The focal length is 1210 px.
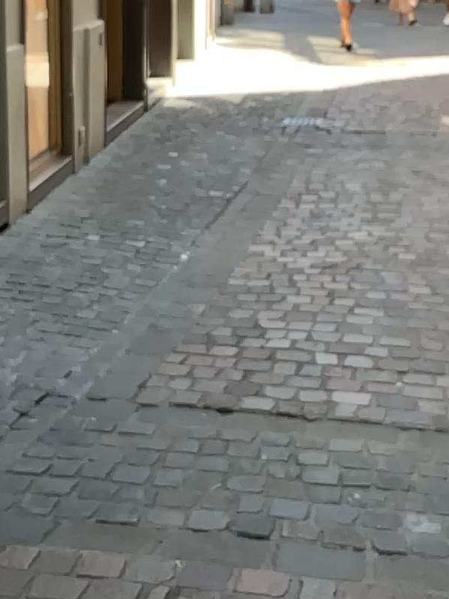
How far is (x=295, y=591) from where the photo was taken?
267 centimetres

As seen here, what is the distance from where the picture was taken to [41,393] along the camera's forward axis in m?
3.77

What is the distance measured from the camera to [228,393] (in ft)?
12.5

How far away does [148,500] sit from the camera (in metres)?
3.09

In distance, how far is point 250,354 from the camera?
4.15 metres
